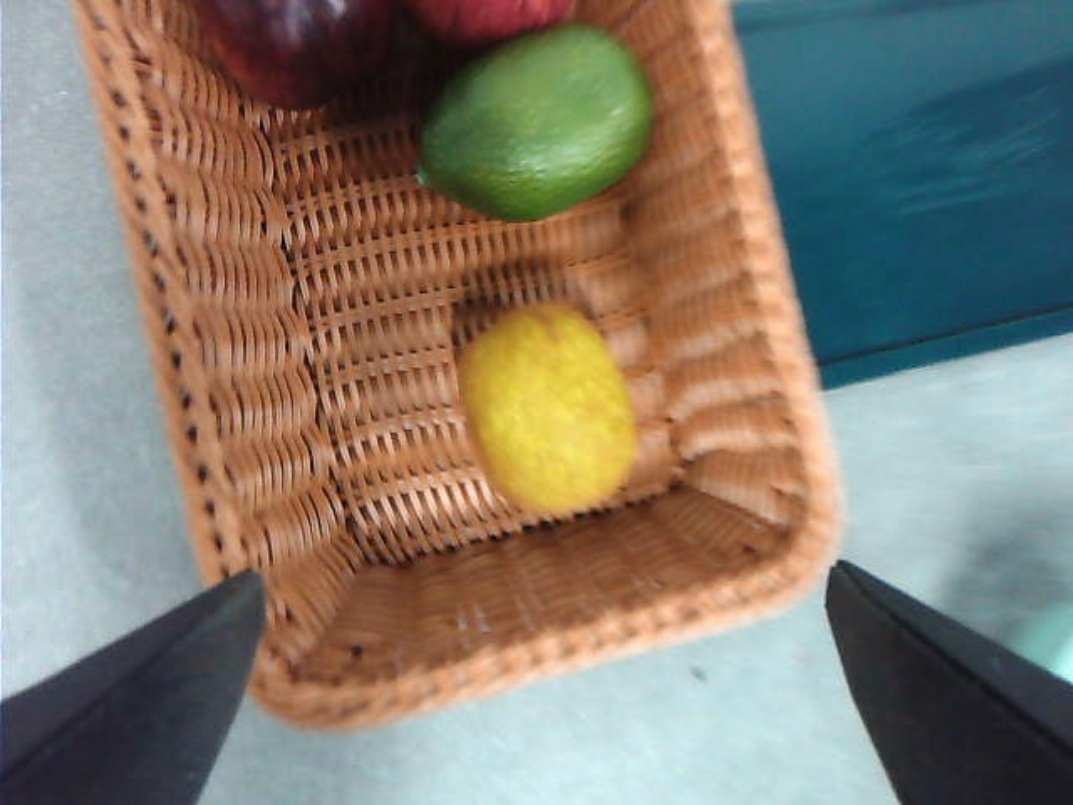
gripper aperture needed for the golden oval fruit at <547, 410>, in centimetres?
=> Just about 5.6 centimetres.
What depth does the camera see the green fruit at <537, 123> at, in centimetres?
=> Approximately 24.1 centimetres.
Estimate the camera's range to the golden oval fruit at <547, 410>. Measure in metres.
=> Maybe 0.239 metres.
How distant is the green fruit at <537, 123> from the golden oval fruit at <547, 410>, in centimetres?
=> ~9.1 centimetres
